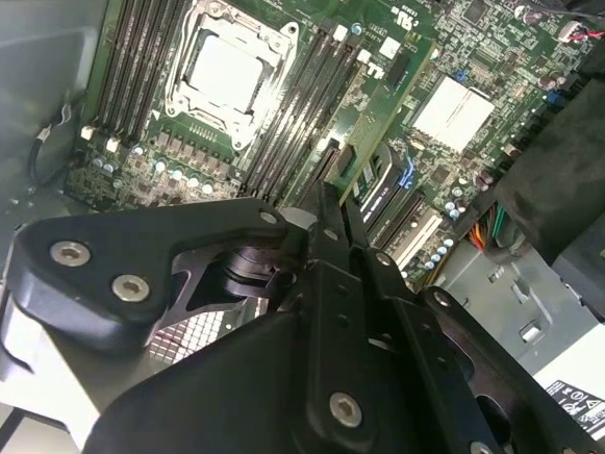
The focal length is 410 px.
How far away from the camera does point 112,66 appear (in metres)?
0.299

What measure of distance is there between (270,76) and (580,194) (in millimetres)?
212

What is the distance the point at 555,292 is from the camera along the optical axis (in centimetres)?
25.1

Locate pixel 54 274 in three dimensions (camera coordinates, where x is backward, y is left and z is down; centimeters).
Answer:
(-6.9, 4.2, 0.8)

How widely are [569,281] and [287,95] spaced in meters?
0.219

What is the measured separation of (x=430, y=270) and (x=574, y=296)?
144 mm

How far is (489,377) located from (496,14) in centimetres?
26.1

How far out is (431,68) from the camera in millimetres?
291

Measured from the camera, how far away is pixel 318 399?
0.210 feet

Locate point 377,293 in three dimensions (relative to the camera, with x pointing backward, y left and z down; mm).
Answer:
(-113, -20, 18)

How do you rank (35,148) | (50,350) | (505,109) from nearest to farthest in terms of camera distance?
(50,350) → (35,148) → (505,109)

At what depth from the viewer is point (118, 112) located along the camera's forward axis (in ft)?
1.040

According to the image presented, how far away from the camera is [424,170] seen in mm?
332

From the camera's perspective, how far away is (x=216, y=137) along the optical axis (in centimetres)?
32.6

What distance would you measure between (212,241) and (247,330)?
0.026 m

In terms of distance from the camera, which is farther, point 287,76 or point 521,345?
point 287,76

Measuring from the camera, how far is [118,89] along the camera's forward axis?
1.003 feet

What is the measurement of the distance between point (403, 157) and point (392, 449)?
0.922 ft

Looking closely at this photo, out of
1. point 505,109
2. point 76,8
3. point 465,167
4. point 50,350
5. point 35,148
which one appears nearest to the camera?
point 50,350

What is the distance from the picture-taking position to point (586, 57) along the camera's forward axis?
0.924 feet

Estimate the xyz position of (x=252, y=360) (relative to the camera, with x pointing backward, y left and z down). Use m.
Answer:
(-0.075, 0.009, 0.024)

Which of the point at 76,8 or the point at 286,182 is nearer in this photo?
the point at 76,8
